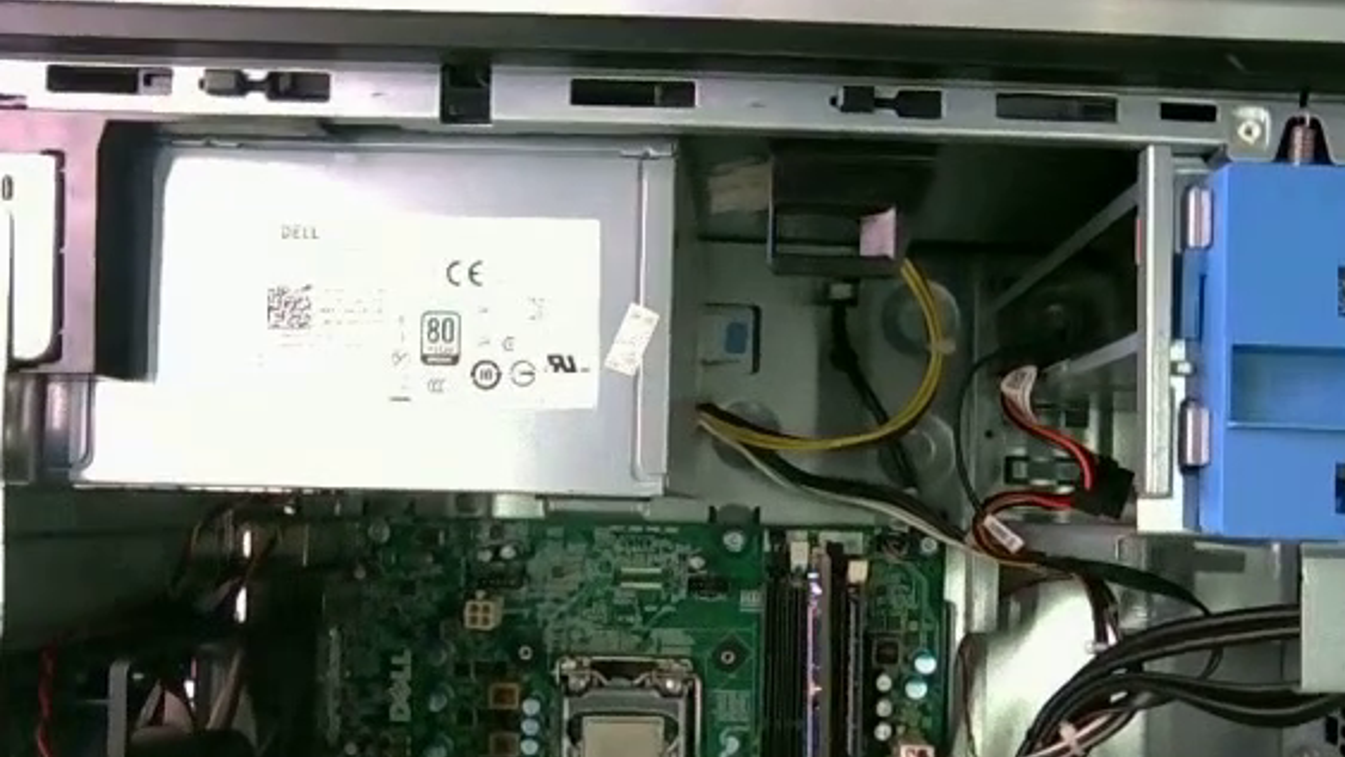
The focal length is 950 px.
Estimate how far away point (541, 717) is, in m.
0.35
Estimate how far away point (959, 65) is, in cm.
20.0
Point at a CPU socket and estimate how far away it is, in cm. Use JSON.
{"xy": [629, 724], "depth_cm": 34.5}
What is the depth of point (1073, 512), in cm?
30.8
